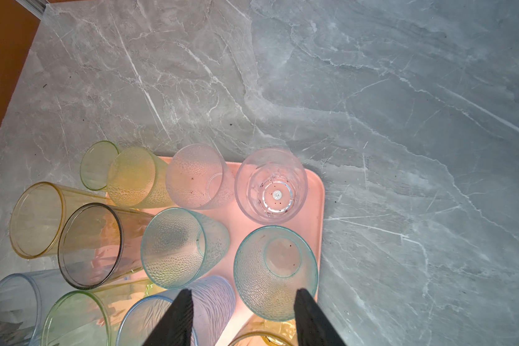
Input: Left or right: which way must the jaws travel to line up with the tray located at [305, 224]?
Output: Right.
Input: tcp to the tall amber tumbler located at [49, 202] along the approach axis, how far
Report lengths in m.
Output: Approx. 0.153 meters.
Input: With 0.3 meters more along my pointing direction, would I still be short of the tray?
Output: Nope.
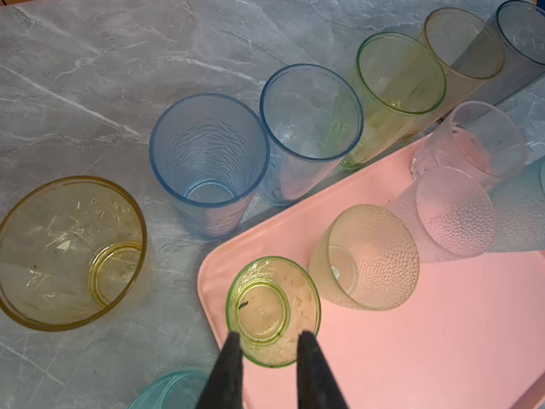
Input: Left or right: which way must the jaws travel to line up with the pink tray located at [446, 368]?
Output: Right.
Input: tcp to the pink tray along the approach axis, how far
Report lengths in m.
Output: Approx. 0.147 meters.
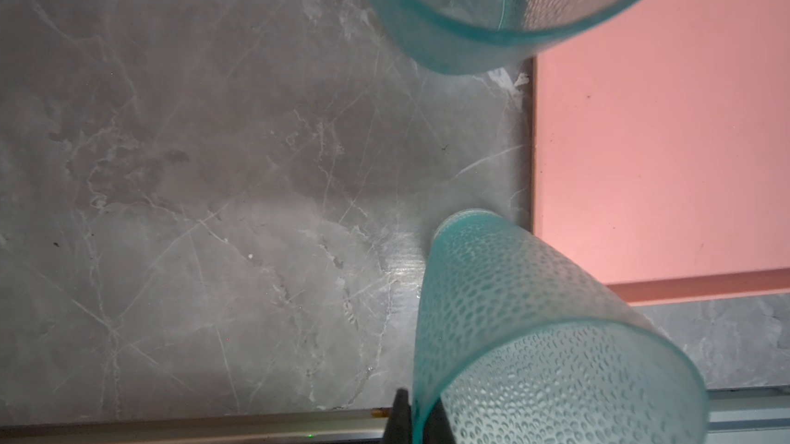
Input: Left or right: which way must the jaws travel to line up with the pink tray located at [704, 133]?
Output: Right.
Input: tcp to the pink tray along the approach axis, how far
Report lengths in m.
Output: Approx. 0.111 meters.
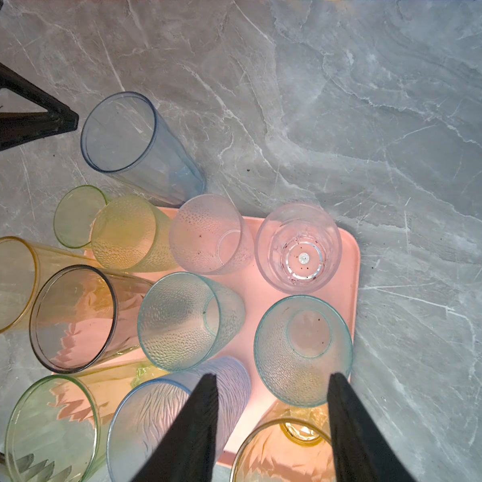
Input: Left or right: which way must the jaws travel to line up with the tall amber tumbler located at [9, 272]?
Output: Left.
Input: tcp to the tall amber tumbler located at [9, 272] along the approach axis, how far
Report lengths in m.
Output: Approx. 0.152 meters.
